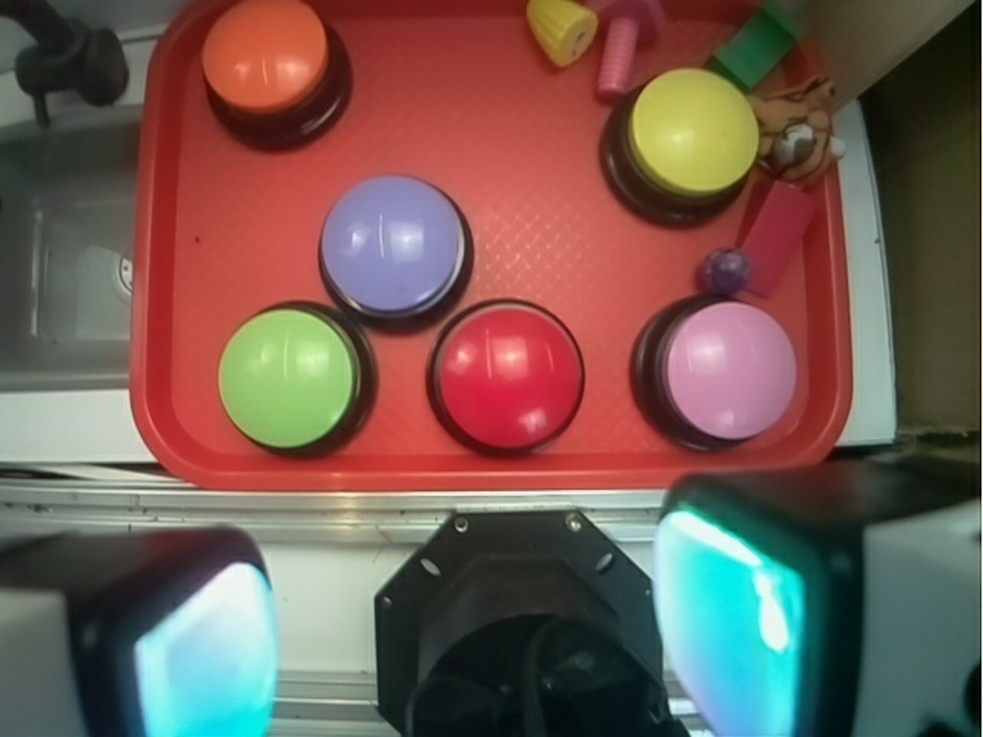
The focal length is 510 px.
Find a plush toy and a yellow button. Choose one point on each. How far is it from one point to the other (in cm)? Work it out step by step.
Plush toy: at (800, 146), depth ≈ 26.5 cm
Yellow button: at (695, 123), depth ≈ 25.7 cm
Difference in the image plane ≈ 6.5 cm
Depth difference = 26.5 − 25.7 = 0.8 cm
Total distance = √(difference in the image plane² + depth difference²) = √(6.5² + 0.8²) = 6.5 cm
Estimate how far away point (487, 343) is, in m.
0.258
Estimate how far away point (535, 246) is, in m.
0.292
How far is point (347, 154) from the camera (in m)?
0.293
